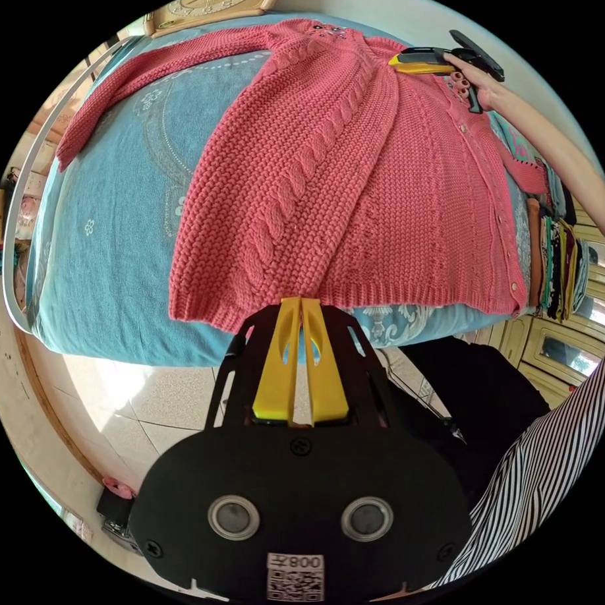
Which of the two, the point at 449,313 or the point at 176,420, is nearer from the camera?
the point at 449,313

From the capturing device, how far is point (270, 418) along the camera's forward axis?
6.0 centimetres

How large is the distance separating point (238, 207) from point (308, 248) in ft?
0.289

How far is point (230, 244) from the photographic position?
17.9 centimetres

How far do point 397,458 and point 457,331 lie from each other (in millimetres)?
404

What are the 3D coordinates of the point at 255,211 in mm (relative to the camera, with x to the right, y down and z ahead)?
(-49, -95, 178)

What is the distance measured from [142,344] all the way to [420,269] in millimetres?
418

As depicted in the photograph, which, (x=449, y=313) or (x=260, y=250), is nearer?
(x=260, y=250)

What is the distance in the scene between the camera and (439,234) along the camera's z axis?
9.37 inches

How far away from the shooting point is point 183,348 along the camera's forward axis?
0.212m

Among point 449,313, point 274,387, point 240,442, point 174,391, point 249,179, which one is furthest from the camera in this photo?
point 174,391

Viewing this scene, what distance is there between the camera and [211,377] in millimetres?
923

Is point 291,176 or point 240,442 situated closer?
point 240,442

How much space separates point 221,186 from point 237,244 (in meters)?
0.067

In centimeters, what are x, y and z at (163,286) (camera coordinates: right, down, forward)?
(-17.4, -2.1, 19.3)

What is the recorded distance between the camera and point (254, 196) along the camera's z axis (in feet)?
0.582

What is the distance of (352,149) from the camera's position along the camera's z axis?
195 millimetres

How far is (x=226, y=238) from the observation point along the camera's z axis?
0.176 meters

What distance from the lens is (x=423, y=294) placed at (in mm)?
253

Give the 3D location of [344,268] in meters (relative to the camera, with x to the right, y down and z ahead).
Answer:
(0.049, -0.040, 0.212)

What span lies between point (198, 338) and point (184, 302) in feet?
0.239

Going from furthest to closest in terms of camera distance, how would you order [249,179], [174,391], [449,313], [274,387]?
[174,391], [449,313], [249,179], [274,387]

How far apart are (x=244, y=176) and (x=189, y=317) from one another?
16.3cm
